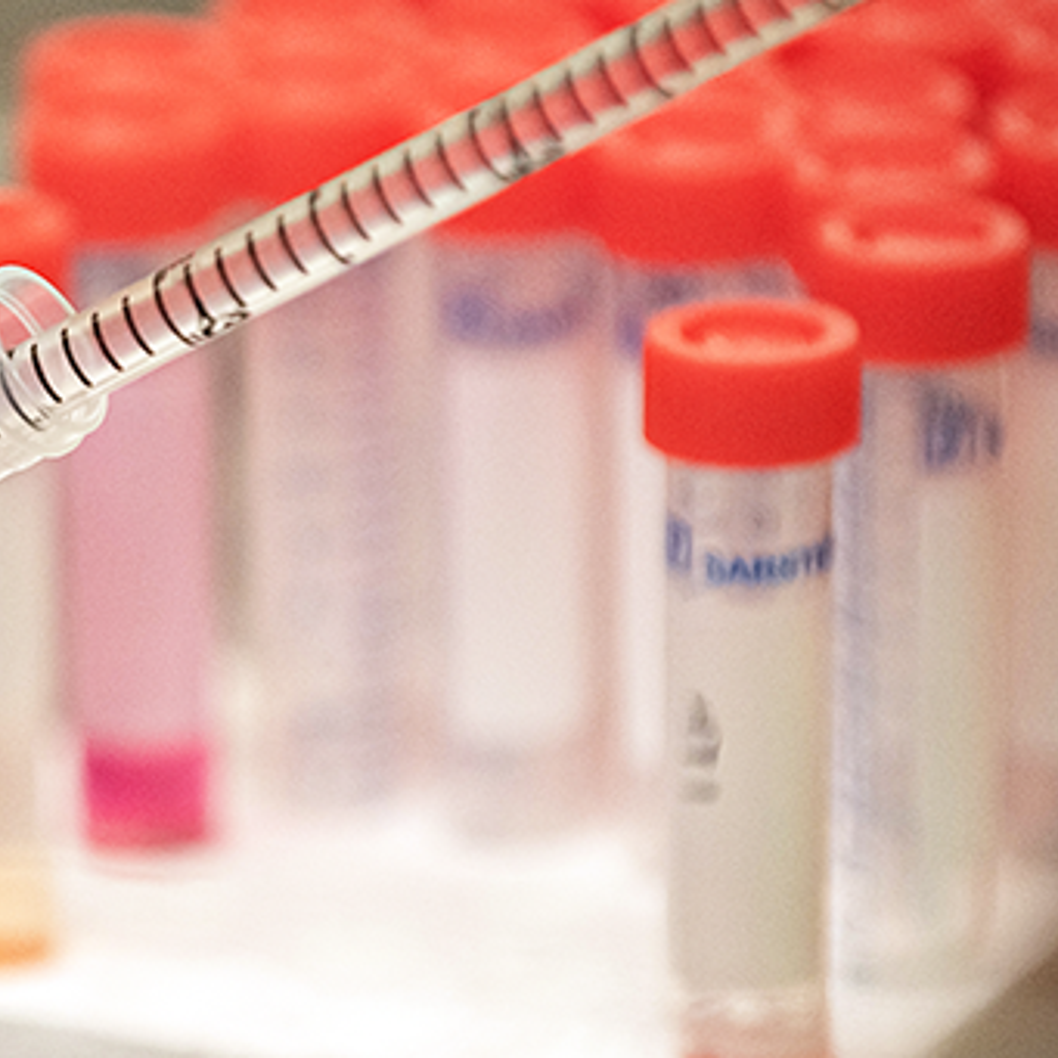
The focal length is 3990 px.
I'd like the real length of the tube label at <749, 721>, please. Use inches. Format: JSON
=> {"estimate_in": 1.7}
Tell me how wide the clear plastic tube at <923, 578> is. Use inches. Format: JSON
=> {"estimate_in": 0.6}
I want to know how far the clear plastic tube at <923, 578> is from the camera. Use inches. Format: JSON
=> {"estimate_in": 13.5}
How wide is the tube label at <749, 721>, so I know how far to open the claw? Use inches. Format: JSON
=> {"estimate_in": 0.5}
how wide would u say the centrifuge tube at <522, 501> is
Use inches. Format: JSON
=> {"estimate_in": 0.6}
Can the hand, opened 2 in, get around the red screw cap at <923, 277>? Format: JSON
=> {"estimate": true}
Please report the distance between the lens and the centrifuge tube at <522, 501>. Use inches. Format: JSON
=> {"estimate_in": 14.8}
